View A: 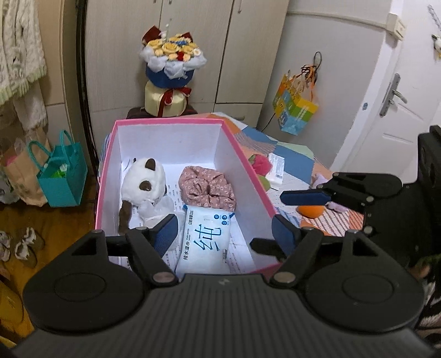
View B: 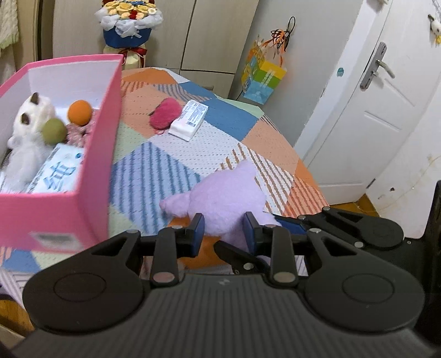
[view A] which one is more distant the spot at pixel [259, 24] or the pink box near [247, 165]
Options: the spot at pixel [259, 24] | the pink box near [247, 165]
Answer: the spot at pixel [259, 24]
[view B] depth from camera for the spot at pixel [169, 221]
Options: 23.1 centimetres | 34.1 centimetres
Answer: 23.1 centimetres
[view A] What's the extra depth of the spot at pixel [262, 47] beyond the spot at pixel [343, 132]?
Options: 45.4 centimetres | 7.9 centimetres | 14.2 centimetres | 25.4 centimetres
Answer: 25.4 centimetres
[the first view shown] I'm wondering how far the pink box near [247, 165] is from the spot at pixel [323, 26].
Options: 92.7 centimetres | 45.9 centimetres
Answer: 92.7 centimetres
